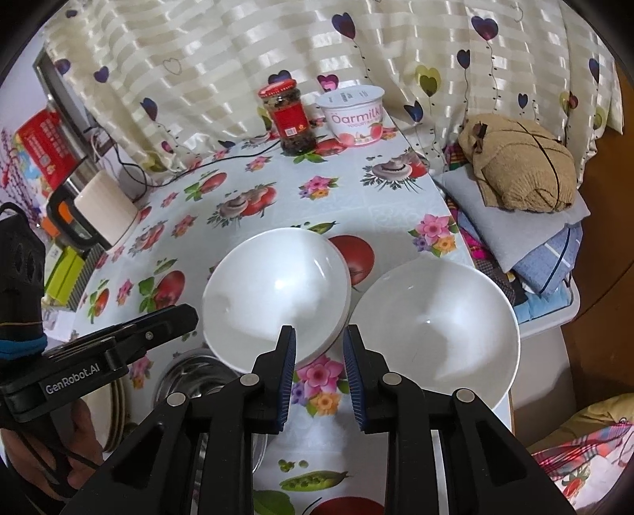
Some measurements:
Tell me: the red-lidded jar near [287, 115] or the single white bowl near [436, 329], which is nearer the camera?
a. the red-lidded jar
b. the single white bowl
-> b
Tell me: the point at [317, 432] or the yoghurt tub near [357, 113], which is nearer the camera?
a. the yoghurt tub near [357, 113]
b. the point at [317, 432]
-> b
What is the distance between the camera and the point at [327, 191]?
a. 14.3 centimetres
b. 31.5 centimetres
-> b
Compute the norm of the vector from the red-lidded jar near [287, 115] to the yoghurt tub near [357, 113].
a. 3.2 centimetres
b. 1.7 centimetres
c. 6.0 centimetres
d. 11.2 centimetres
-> d
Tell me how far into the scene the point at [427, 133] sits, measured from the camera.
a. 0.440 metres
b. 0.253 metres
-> a
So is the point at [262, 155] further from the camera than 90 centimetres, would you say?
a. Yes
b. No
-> b
